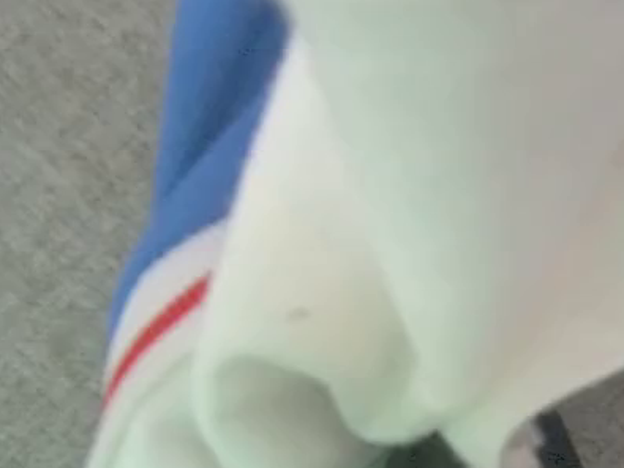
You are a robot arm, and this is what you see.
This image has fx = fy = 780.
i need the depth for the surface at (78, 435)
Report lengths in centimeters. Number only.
10.4

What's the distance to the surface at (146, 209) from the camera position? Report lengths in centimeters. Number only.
10.7

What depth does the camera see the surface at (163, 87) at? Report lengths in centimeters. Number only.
10.9

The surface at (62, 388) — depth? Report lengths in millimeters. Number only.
106

